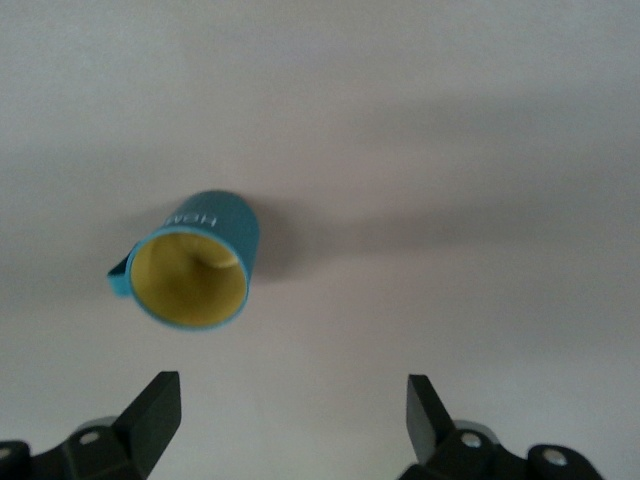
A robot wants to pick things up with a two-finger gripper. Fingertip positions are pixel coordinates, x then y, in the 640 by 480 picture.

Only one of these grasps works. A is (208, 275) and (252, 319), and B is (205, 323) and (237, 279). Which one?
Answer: A

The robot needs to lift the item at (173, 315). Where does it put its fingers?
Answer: [[212, 253], [262, 211]]

